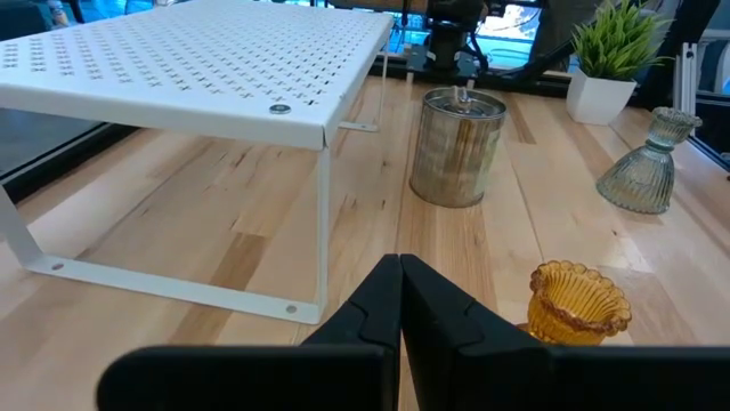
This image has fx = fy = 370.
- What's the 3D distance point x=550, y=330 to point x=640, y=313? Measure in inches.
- 7.3 in
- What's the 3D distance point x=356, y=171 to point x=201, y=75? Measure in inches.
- 9.1 in
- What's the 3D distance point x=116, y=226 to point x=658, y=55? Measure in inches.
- 34.4 in
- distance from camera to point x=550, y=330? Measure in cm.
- 16.2 cm
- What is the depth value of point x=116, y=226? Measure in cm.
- 32.4 cm
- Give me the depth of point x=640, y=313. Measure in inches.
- 11.3 in
